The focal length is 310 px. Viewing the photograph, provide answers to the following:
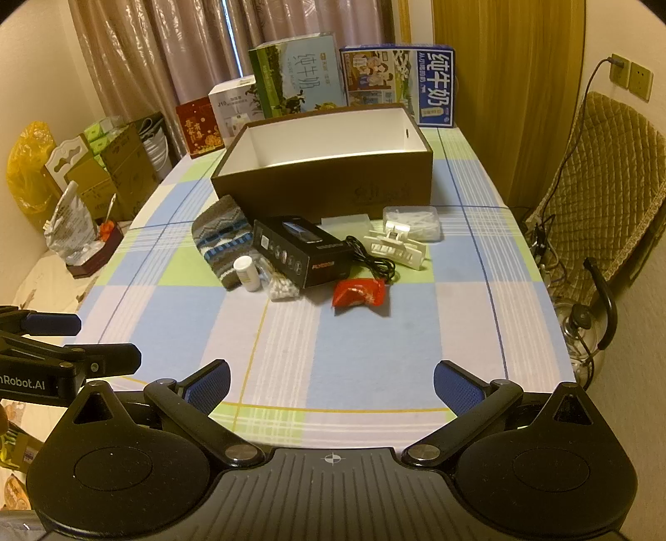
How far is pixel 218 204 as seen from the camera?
1.485ft

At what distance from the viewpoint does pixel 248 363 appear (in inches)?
14.06

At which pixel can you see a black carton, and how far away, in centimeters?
(301, 249), 36.5 centimeters

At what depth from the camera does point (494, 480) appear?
0.145 ft

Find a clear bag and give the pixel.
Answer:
(282, 287)

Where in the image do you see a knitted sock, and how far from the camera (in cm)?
[222, 239], 46.3 cm

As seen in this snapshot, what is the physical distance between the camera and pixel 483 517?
0.037 meters

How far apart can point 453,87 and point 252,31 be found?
1.166m

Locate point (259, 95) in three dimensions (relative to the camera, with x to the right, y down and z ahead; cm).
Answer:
(-17.8, -47.5, 64.9)

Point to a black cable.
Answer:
(374, 259)

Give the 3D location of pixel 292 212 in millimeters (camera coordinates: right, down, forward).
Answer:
(-64, -120, 488)

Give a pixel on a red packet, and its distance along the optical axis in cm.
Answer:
(357, 291), 36.9 cm

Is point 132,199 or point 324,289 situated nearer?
point 324,289

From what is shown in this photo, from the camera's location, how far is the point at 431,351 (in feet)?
1.104

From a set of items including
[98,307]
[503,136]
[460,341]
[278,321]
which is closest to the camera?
[460,341]

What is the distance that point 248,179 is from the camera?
440 mm

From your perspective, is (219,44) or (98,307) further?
(219,44)

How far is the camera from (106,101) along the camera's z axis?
1.337m

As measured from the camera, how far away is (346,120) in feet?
1.922

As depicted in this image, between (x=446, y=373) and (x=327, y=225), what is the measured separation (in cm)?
38.0

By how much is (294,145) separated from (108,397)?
0.661m

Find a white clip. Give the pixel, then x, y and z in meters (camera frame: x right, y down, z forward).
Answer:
[396, 247], at (0.084, -0.053, 0.405)

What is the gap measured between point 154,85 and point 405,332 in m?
1.879
